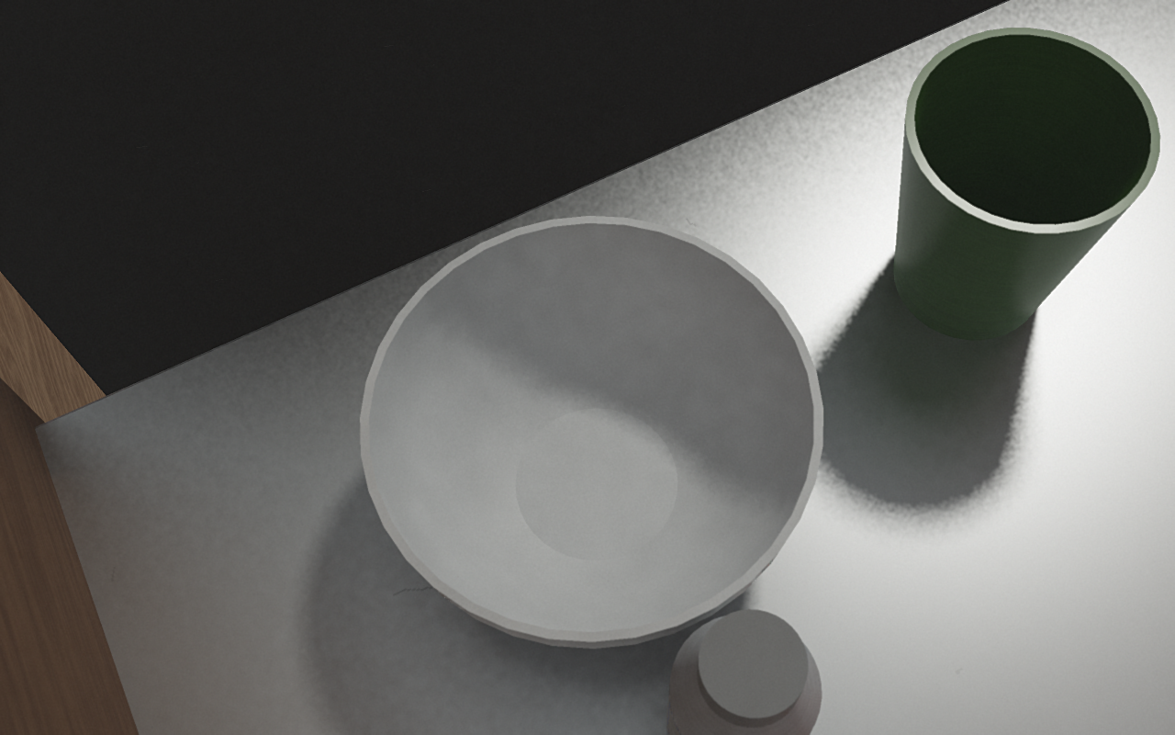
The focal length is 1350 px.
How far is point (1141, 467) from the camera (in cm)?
49.5
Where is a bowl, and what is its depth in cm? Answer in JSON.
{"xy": [591, 431], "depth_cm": 50.5}
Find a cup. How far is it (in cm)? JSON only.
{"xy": [1013, 162], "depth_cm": 51.1}
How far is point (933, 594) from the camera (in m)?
0.477
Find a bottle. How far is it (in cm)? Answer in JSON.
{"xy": [744, 679], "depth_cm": 36.7}
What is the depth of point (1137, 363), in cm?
51.3
